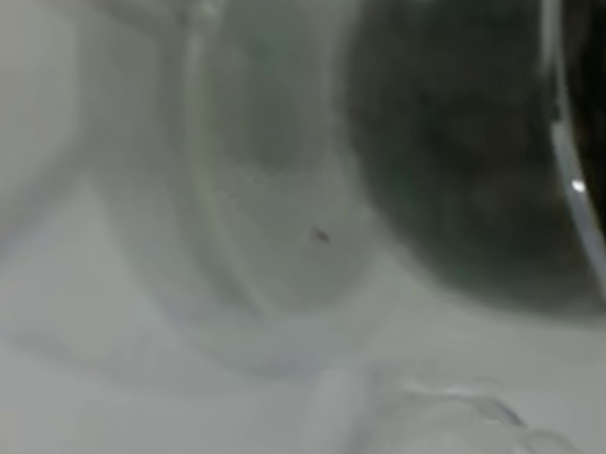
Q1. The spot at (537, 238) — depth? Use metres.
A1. ~0.201 metres

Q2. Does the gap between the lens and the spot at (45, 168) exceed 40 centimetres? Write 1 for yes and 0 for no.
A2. 0

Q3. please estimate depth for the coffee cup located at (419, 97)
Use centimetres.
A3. ~20.9 centimetres

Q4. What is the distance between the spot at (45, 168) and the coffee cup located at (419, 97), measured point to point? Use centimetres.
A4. ~6.0 centimetres

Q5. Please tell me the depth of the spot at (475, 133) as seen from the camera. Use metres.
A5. ~0.201 metres

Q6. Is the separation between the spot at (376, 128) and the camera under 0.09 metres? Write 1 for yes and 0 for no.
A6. 0

